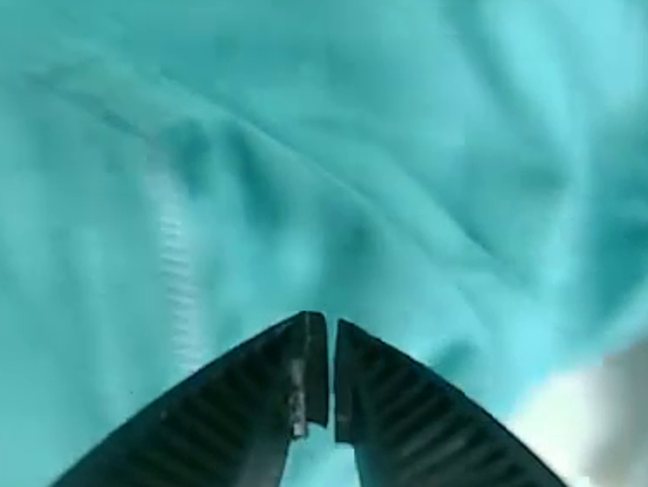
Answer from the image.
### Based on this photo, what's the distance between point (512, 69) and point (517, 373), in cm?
The distance of point (512, 69) from point (517, 373) is about 6.5 cm.

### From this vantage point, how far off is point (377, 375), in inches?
The camera sees point (377, 375) at a depth of 4.6 in.

